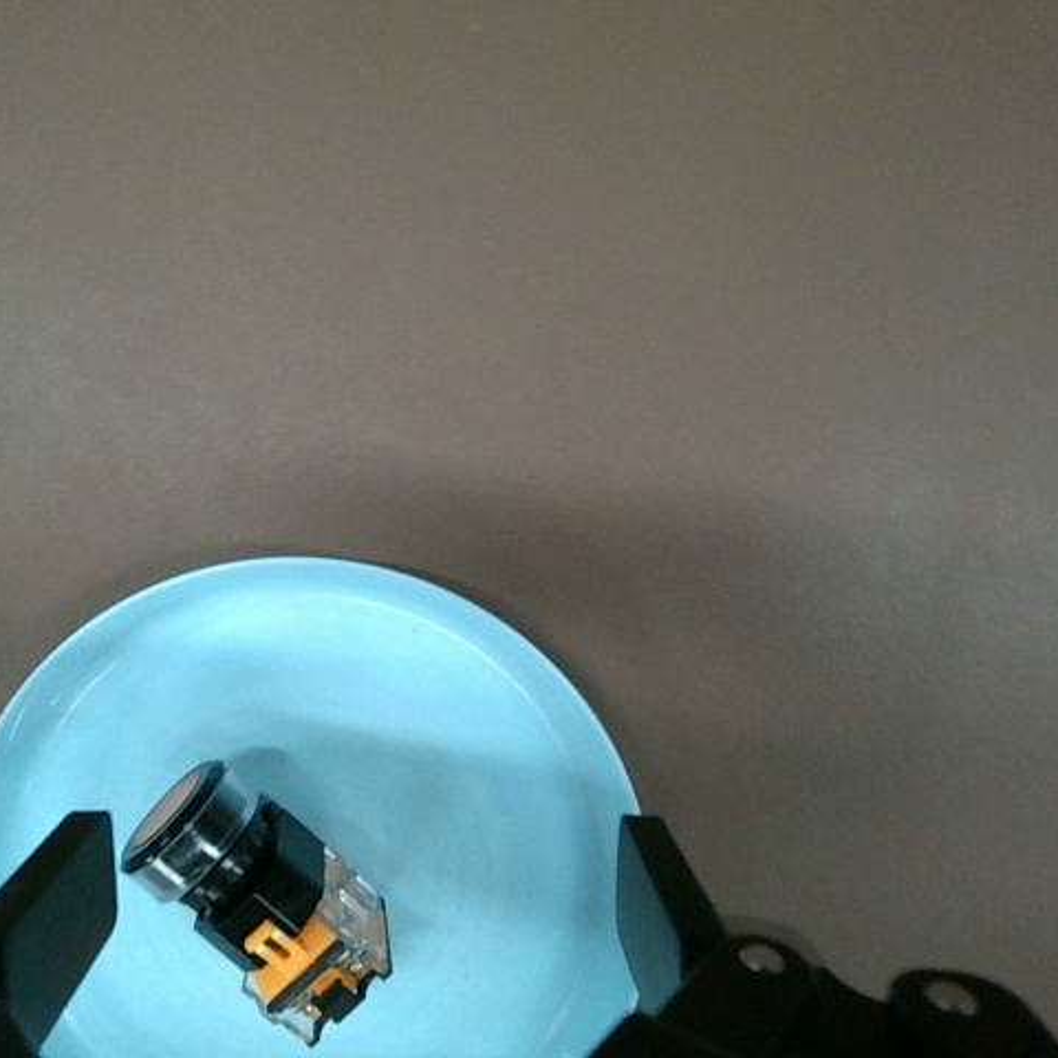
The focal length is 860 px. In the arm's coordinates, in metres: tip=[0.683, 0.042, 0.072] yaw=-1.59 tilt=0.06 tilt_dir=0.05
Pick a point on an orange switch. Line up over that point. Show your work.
Orange switch: pixel (256, 900)
Spot straight below the gripper: (383, 756)
Gap right in the image ~ -0.030 m
Gap up in the image ~ -0.027 m
Image right, in the arm's axes = (cos(yaw), sin(yaw)) = (cos(-1.59), sin(-1.59)) = (-0.019, -1.000)
Image up, in the arm's axes = (-sin(yaw), cos(yaw)) = (1.000, -0.019)
Move = gap right * image right + gap up * image up = -0.030 * (-0.019, -1.000) + (-0.027) * (1.000, -0.019) = (-0.026, 0.031) m
Goal = tip + move = (0.683, 0.042) + (-0.026, 0.031) = (0.657, 0.073) m
Distance to move = sqrt((-0.026)**2 + 0.031**2) = 0.040 m
Lined up already (within 0.02 m)? 0.040 >= 0.02, so no
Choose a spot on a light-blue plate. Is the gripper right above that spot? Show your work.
Light-blue plate: pixel (413, 706)
Spot straight below the gripper: (383, 756)
Gap right in the image ~ 0.008 m
Gap up in the image ~ 0.014 m
Image right, in the arm's axes = (cos(yaw), sin(yaw)) = (cos(-1.59), sin(-1.59)) = (-0.019, -1.000)
Image up, in the arm's axes = (-sin(yaw), cos(yaw)) = (1.000, -0.019)
Move = gap right * image right + gap up * image up = 0.008 * (-0.019, -1.000) + 0.014 * (1.000, -0.019) = (0.014, -0.008) m
Goal = tip + move = (0.683, 0.042) + (0.014, -0.008) = (0.697, 0.034) m
Distance to move = sqrt(0.014**2 + (-0.008)**2) = 0.016 m
Lined up (within 0.02 m)? 0.016 < 0.02, so yes
